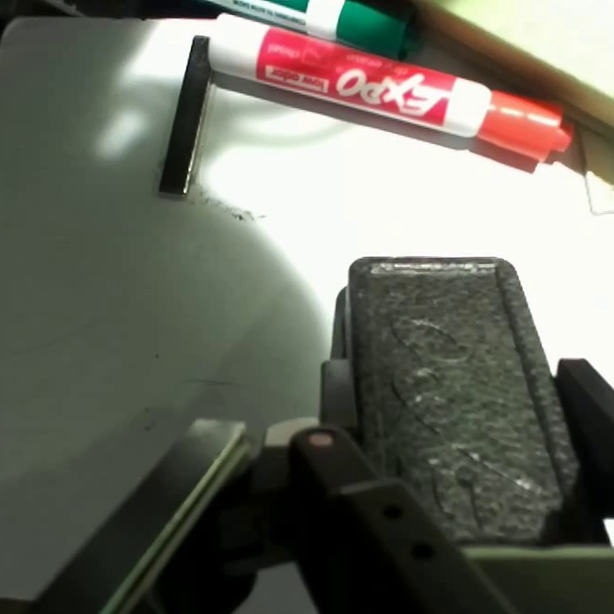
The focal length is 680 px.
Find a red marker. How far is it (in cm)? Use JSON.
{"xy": [389, 88], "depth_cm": 21.6}
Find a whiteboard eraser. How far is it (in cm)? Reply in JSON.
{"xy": [440, 333], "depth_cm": 16.7}
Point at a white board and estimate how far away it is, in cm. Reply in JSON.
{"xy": [76, 397], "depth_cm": 22.8}
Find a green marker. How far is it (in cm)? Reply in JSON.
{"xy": [373, 27], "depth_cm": 21.4}
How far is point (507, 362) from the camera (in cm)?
16.2
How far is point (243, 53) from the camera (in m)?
0.222
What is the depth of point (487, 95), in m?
0.212
